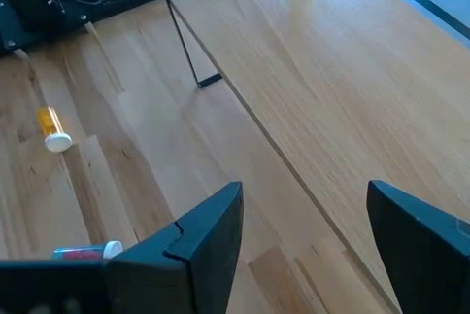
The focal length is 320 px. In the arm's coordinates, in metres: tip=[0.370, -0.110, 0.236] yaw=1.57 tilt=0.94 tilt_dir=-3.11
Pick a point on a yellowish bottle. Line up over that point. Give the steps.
Yellowish bottle: at (57, 139)
Where the gripper would land: (300, 291)
Gap right in the picture ≈ -0.293 m
Gap up in the picture ≈ 0.162 m
Picture right, in the arm's axes = (cos(yaw), sin(yaw)) = (cos(1.57), sin(1.57)) = (0.001, 1.000)
Picture up, in the arm's axes = (-sin(yaw), cos(yaw)) = (-1.000, 0.001)
Move = gap right × picture right + gap up × picture up = -0.293 × (0.001, 1.000) + 0.162 × (-1.000, 0.001) = (-0.162, -0.293) m
Target = tip + move = (0.370, -0.110) + (-0.162, -0.293) = (0.208, -0.403) m
Distance to move = √((-0.162)² + (-0.293)²) = 0.335 m
Already lined up (within 0.02 m)? 0.335 ≥ 0.02, so no
